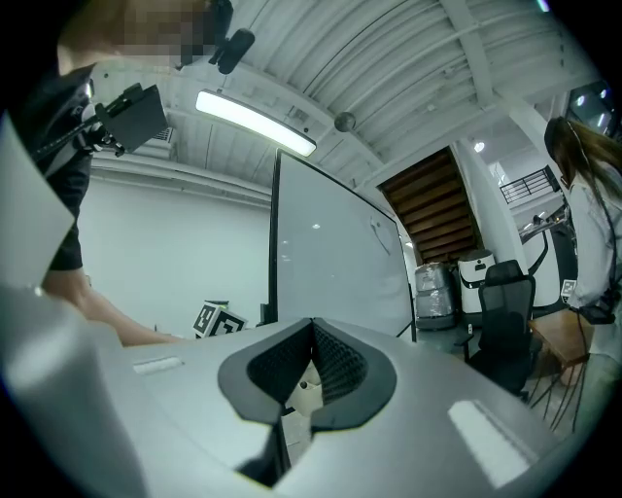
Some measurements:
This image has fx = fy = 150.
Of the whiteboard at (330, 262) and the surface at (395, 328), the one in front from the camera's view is the whiteboard at (330, 262).
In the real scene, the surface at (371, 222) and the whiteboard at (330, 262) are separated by 0.52 meters, point to point.
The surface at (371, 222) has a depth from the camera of 0.90 meters.
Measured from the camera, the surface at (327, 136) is 1.52 meters away.
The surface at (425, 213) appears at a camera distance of 2.14 meters.
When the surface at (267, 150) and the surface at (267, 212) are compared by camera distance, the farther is the surface at (267, 212).
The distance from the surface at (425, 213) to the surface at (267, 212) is 2.71 meters.
